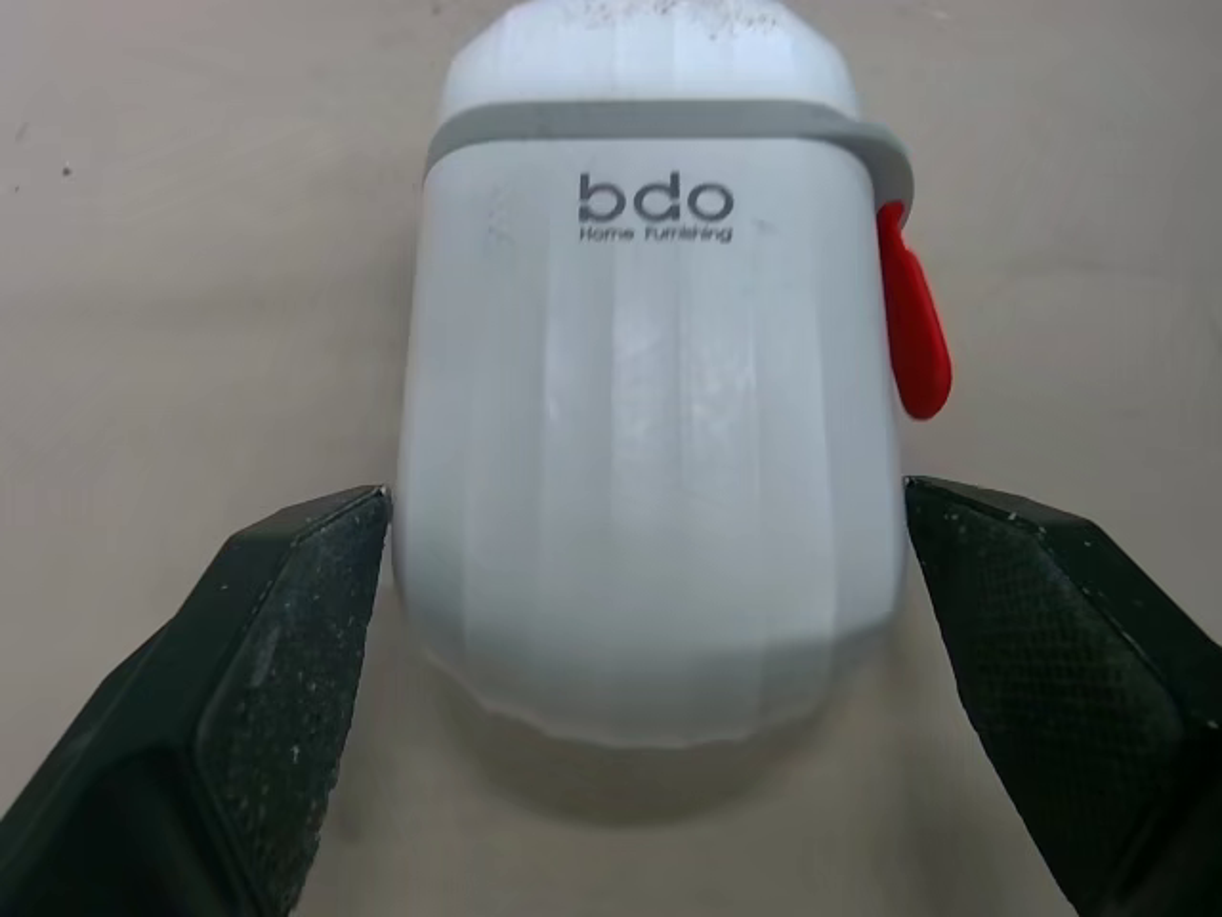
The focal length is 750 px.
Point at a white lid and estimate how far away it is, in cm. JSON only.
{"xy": [554, 48], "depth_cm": 10.2}
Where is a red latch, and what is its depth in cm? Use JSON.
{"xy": [913, 329], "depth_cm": 10.6}
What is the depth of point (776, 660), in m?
0.077
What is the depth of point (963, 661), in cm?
8.7
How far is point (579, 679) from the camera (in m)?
0.077
